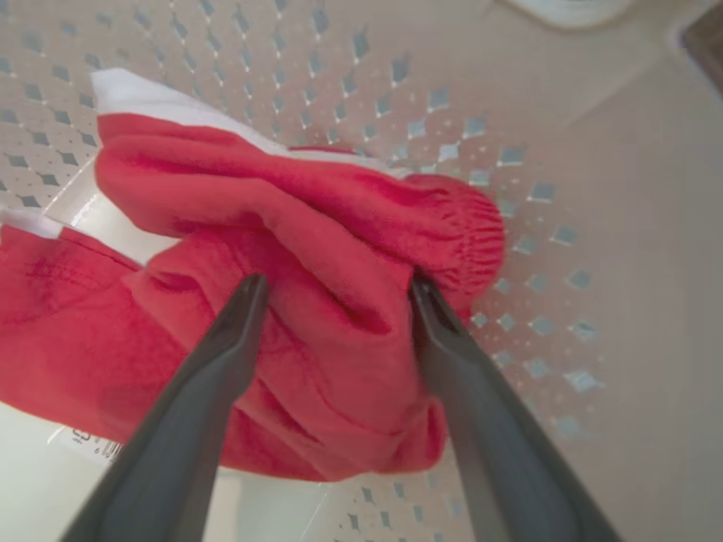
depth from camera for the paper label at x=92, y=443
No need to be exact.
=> around 0.17 m
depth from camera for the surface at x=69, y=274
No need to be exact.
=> around 0.17 m
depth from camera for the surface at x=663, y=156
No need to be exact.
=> around 0.07 m
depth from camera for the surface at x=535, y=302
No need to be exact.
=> around 0.10 m
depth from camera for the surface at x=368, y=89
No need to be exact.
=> around 0.10 m
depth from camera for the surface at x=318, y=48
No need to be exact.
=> around 0.10 m
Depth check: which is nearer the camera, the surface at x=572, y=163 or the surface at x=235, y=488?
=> the surface at x=572, y=163
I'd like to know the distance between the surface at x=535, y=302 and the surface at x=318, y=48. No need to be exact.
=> around 0.09 m
